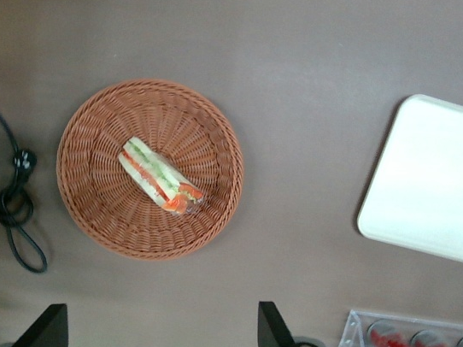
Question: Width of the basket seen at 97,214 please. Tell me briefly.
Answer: The span of the basket seen at 97,214 from edge to edge is 0.291 meters.

